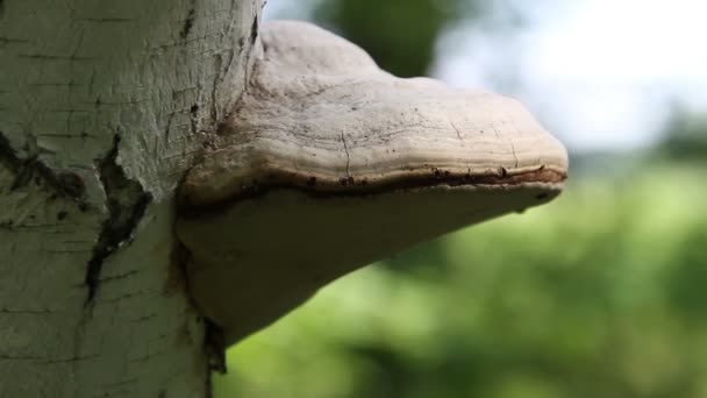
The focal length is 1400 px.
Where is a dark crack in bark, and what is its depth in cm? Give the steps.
Pixel: (118, 218)
Endpoints: (90, 304), (119, 136)
Size in the image = √((119 - 90)² + (304 - 136)²) = 170 px
Physical size ≈ 6.5 cm
Depth = focal length · physical size / size in the image = 1400 · 6.5 / 170 = 53.5 cm
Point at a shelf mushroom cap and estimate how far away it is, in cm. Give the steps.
Pixel: (344, 175)
Endpoints: (177, 231), (529, 115)
Size in the image = √((529 - 177)² + (231 - 115)²) = 371 px
Physical size ≈ 14.9 cm
Depth = focal length · physical size / size in the image = 1400 · 14.9 / 371 = 56.2 cm
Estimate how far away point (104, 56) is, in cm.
51.3
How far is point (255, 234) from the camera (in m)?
0.55
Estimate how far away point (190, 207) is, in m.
0.55
